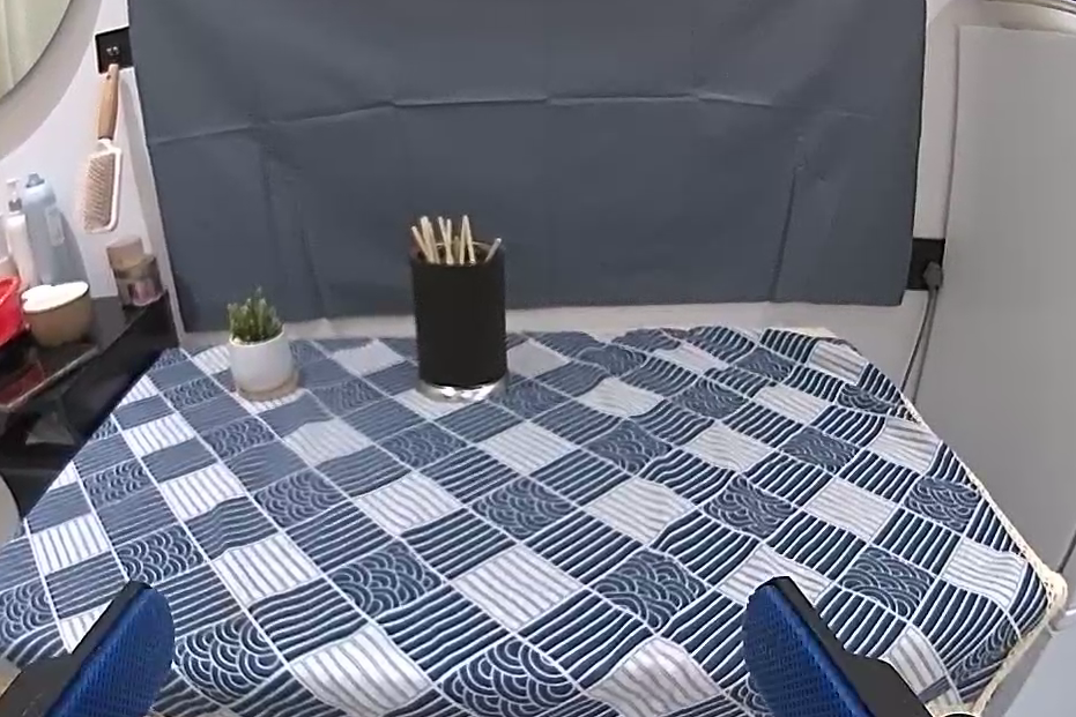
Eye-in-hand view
Is the black cylindrical holder seen at (459, 328) narrow enough for fingers limited to a 200 millimeters opening?
Yes
If the robot picked up the black cylindrical holder seen at (459, 328), which horizontal direction would it need to carry it to reach the small potted plant seen at (261, 344)?
Left
